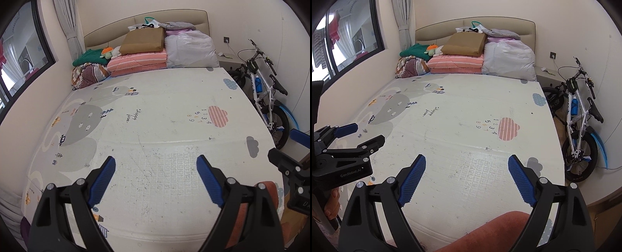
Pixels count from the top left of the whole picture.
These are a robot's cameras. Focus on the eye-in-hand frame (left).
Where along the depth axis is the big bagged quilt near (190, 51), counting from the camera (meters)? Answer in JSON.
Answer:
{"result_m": 0.85}
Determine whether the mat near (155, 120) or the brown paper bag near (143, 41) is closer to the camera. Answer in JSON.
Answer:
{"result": "mat"}
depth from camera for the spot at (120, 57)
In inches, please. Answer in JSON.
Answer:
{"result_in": 40}
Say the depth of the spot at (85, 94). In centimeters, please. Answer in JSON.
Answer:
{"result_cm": 103}
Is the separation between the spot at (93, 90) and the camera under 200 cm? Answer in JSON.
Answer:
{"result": true}
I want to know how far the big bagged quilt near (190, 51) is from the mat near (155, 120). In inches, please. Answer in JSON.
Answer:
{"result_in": 29}
